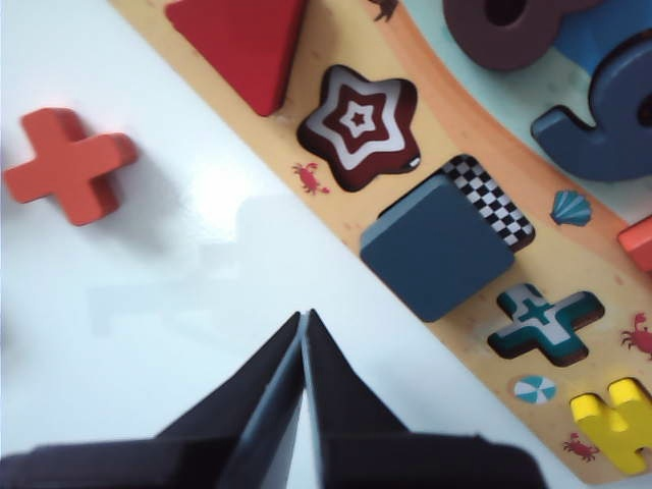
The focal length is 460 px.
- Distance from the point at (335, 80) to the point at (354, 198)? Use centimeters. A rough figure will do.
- 3cm
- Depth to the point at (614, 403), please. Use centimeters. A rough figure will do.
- 15cm
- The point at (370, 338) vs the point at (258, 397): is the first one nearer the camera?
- No
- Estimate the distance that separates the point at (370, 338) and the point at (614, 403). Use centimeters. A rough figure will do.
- 8cm
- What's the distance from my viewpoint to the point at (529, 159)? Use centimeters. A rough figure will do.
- 12cm
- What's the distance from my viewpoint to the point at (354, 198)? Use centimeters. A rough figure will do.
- 14cm
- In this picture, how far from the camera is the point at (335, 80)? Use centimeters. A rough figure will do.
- 13cm
